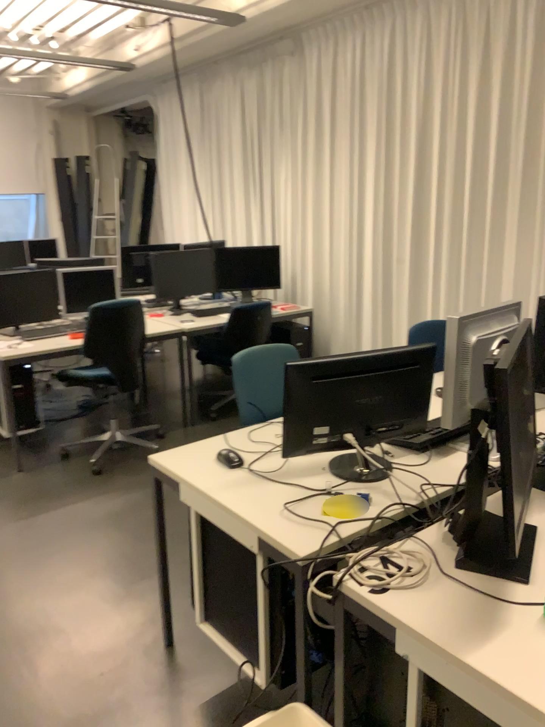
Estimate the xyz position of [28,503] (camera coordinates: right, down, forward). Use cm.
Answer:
(-131, 79, 328)

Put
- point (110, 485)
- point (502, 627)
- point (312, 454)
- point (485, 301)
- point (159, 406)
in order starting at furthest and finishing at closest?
point (159, 406) > point (485, 301) > point (110, 485) > point (312, 454) > point (502, 627)

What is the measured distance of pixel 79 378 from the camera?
3916mm

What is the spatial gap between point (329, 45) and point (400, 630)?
441cm

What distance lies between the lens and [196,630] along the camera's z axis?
2.24 metres

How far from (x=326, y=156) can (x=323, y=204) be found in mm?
366

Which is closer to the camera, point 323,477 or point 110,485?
point 323,477

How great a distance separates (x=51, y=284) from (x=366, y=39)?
9.49 feet

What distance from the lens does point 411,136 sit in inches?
162

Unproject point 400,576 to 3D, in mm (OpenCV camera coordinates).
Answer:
(284, 487, 1338)

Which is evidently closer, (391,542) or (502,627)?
(502,627)

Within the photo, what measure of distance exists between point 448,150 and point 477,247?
653mm

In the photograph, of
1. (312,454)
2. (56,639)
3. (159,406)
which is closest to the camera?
(312,454)

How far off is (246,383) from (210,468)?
2.42 feet

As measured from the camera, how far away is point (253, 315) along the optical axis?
459 cm

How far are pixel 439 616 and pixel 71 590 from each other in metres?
1.81

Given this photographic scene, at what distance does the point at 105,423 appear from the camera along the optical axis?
14.5 ft

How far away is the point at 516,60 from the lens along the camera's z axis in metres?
3.48

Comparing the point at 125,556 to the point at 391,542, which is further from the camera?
the point at 125,556

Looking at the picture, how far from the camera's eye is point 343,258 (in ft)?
15.7

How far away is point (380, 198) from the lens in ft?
14.6

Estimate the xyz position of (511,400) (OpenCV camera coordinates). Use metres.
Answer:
(0.47, 0.09, 1.18)

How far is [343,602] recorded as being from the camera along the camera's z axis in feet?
4.49
